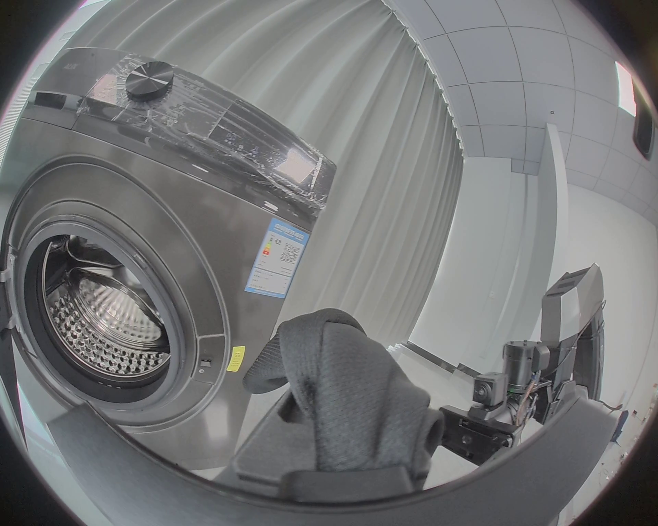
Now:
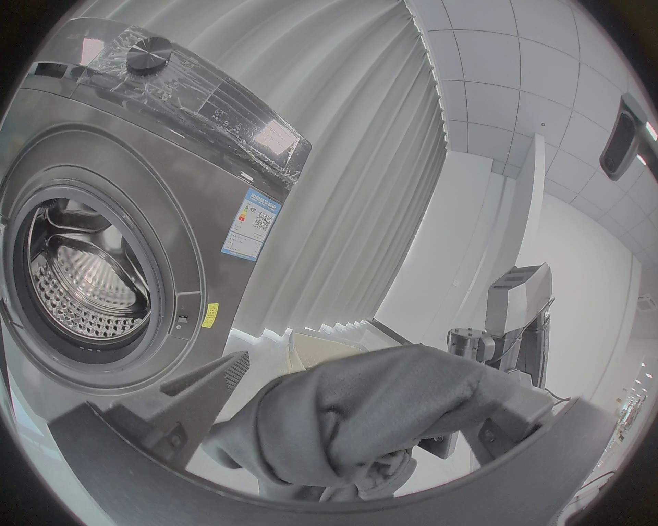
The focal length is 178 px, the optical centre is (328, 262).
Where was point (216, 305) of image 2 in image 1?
[242, 348]
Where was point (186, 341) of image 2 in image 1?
[210, 385]
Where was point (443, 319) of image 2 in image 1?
[483, 334]
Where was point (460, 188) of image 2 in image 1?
[483, 194]
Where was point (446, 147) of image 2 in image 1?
[462, 154]
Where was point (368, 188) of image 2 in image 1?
[392, 206]
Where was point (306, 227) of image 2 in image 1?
[333, 253]
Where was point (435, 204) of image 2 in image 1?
[460, 214]
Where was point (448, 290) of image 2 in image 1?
[484, 304]
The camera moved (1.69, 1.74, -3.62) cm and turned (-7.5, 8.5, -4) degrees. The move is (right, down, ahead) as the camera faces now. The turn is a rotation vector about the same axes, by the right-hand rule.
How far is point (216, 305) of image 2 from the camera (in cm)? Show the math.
In image 1: (242, 348)
Lens distortion: too large to triangulate
Estimated depth: about 28.0 cm
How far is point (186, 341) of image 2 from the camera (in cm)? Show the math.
In image 1: (210, 385)
Lens distortion: too large to triangulate
Estimated depth: about 25.9 cm
